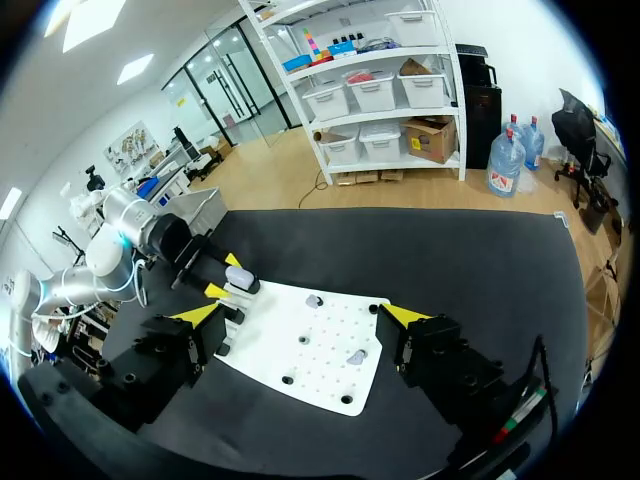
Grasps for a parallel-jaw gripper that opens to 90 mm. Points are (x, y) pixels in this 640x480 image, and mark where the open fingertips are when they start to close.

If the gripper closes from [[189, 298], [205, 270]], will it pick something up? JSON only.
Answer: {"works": true}

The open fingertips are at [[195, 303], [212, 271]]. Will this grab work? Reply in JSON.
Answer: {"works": true}

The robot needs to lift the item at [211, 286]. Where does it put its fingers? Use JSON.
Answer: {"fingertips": [[206, 304], [218, 281]]}

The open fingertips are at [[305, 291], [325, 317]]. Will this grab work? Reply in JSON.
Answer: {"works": true}

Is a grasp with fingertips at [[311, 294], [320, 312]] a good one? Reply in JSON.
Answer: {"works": true}

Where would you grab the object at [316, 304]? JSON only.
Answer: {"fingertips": [[308, 292], [322, 316]]}

